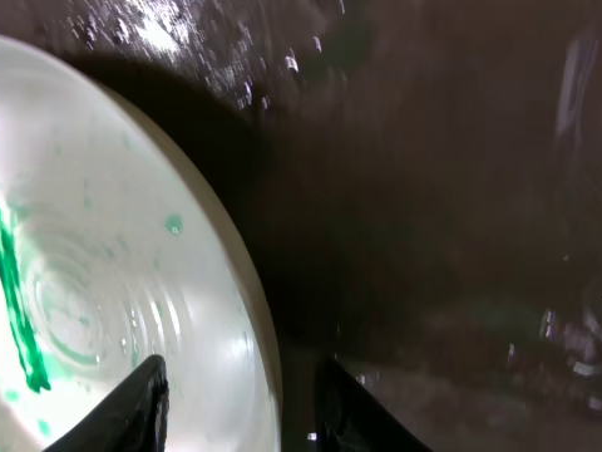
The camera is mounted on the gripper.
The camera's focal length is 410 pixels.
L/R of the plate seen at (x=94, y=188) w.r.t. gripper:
left
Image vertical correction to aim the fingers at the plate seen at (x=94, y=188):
up
